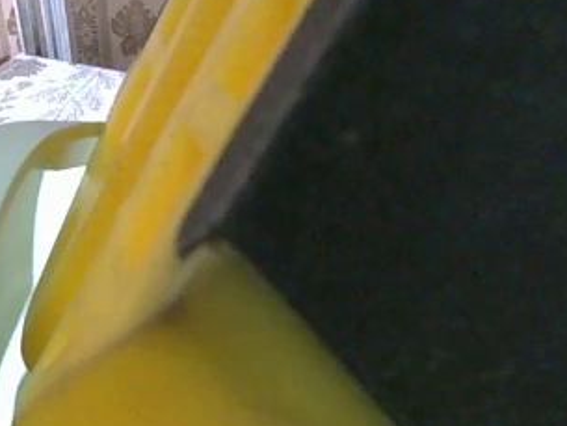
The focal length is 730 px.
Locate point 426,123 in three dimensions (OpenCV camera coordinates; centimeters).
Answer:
(0.6, -0.4, 3.0)

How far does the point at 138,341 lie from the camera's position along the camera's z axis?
0.120 feet

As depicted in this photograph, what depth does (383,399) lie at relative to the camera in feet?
0.116

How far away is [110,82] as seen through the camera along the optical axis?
2.403 feet

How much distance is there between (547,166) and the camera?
0.103 ft

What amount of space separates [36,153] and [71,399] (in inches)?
1.21

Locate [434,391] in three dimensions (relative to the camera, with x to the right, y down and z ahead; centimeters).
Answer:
(0.7, 0.9, 3.5)

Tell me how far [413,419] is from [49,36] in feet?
2.758

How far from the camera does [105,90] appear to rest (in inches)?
28.31

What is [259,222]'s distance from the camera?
0.031m

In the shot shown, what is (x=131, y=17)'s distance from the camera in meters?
0.790

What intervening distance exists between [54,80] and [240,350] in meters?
0.749

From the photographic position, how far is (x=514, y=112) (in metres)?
0.030

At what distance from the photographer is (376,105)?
0.030 m

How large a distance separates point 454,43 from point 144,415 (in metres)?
0.026

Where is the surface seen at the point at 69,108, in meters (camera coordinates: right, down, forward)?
(-0.204, -0.099, 0.681)
